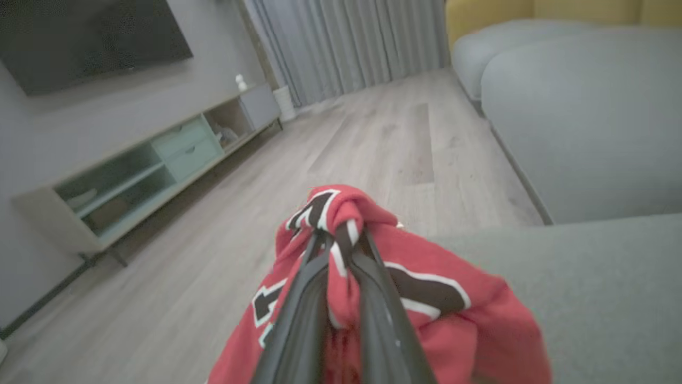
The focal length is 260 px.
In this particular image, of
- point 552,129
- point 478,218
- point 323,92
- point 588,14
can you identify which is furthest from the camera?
point 323,92

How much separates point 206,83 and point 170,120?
1.910 feet

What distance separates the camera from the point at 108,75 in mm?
1591

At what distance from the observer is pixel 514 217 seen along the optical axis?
795mm

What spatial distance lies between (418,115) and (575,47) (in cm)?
104.4

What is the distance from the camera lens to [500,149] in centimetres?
115.7

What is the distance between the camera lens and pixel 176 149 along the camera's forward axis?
5.415ft

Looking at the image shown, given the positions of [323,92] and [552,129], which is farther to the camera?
[323,92]

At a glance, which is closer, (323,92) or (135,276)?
(135,276)

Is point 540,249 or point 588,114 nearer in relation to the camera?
point 540,249

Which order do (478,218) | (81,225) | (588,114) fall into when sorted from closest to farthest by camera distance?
1. (588,114)
2. (478,218)
3. (81,225)

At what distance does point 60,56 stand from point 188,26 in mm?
1147

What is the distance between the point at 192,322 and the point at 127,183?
1004mm

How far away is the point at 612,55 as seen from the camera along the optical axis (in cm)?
69.0

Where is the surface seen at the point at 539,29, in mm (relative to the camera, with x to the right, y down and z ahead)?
(1061, -871, 1374)

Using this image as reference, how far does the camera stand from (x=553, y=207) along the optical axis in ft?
1.803

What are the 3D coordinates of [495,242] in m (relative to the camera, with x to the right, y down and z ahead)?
(0.176, 0.058, 0.291)

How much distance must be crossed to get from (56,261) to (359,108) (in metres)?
2.441

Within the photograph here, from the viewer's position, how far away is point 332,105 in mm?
3124

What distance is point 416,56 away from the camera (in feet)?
10.281

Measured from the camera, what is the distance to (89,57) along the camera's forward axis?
1.487 m

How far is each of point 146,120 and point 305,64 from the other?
218.2 centimetres

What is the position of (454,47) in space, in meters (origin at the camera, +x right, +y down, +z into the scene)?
(0.930, -1.188, 2.165)
